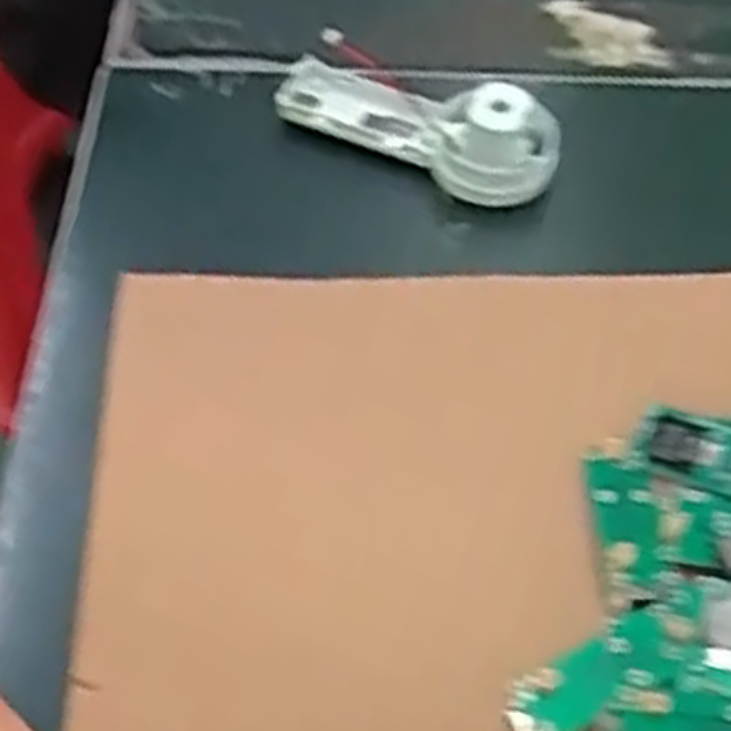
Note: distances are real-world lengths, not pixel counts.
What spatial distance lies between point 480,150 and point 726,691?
187mm

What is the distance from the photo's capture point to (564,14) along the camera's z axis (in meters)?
0.477

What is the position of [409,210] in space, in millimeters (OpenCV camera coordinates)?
(15, -51, 437)

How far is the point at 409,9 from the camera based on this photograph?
49.5cm

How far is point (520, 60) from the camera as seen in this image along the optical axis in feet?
1.546

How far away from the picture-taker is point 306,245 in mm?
463

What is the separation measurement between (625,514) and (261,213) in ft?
0.603

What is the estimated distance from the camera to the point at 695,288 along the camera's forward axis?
15.56 inches

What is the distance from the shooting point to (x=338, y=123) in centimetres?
44.1

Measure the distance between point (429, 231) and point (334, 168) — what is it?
4.0 centimetres

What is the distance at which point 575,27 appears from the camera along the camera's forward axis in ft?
1.558

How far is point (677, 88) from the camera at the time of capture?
0.455m

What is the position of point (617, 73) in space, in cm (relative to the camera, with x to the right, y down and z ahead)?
(8.7, -10.0, 46.0)

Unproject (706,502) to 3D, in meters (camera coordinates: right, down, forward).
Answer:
(0.093, 0.037, 0.350)

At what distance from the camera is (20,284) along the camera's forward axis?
1061 millimetres

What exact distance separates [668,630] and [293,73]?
23.5 centimetres
